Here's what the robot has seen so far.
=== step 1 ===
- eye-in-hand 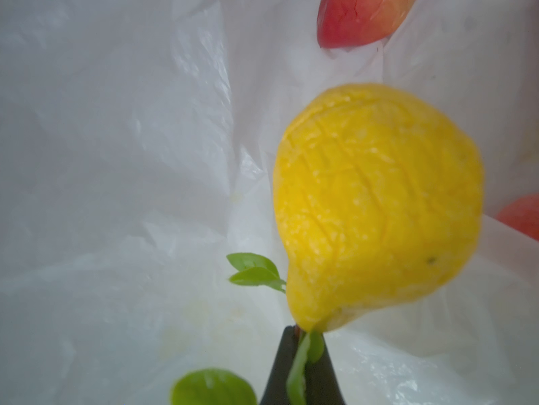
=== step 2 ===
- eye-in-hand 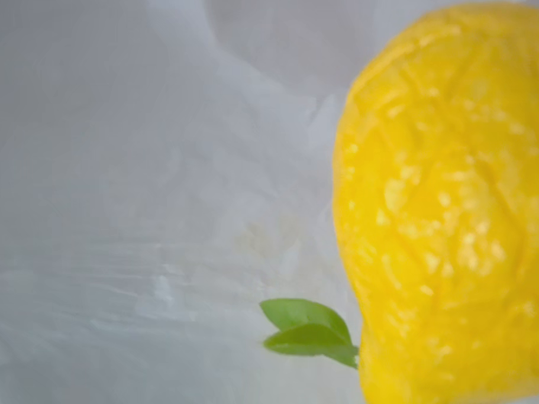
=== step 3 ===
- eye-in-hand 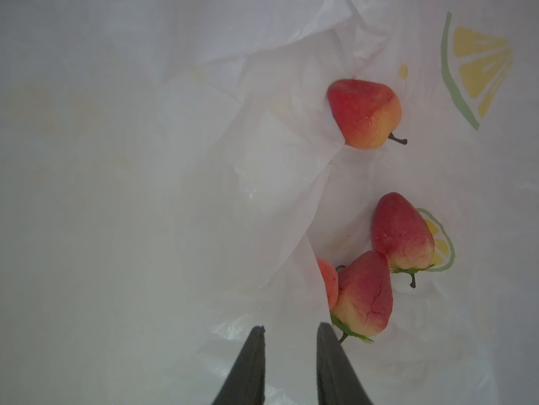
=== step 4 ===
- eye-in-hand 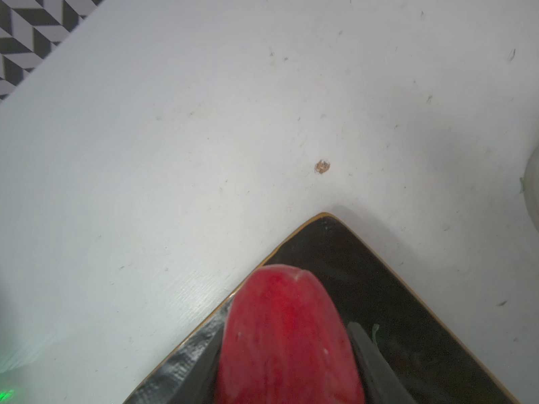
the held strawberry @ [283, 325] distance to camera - 0.07 meters
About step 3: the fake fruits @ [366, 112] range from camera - 0.20 meters
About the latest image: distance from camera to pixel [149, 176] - 0.21 meters
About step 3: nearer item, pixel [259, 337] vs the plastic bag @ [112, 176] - Pixel [259, 337]
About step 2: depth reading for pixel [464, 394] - 0.06 meters
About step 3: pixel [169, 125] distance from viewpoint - 0.18 meters
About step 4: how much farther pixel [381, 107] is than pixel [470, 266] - 0.04 meters
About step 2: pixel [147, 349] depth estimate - 0.31 meters
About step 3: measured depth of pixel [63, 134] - 0.15 meters
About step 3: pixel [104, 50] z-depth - 0.16 meters
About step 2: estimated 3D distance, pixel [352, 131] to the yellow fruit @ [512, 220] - 0.03 meters
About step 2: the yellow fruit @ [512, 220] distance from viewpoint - 0.05 meters
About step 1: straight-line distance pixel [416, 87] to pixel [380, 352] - 0.15 meters
